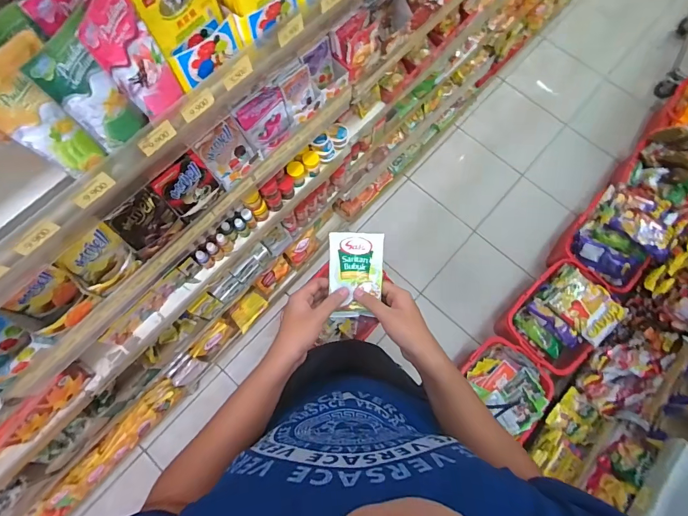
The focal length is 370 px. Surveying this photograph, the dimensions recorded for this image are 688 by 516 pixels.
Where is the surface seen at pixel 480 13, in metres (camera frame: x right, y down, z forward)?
(0.462, -0.828, 1.240)

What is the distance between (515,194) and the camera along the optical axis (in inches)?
72.90

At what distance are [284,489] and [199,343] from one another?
3.526 feet

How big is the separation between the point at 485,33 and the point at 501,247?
3.242ft

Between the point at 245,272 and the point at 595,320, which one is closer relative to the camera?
the point at 245,272

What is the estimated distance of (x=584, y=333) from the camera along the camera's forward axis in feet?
4.410

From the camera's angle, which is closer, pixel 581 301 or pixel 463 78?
pixel 581 301

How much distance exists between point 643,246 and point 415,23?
118.8cm

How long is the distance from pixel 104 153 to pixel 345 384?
51.1cm

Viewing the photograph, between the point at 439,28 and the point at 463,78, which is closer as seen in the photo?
the point at 439,28

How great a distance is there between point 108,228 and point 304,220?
0.677 metres

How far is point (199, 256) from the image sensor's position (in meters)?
0.890

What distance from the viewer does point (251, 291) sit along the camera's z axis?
1.496 metres

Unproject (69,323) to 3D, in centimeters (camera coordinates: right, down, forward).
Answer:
(-48.9, 11.7, 65.3)

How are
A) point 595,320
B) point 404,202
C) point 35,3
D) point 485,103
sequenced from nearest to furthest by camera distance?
point 35,3
point 595,320
point 404,202
point 485,103

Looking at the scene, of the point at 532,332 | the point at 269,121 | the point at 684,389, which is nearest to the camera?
the point at 269,121

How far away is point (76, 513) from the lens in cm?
138.5

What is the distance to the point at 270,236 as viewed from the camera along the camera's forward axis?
1.166 m

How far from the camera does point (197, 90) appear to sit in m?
0.510

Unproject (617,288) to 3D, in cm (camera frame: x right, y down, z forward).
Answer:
(110.8, 12.5, 148.7)

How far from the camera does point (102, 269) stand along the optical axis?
68.5cm

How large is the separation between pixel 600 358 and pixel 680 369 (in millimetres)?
280

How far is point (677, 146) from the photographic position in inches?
62.54
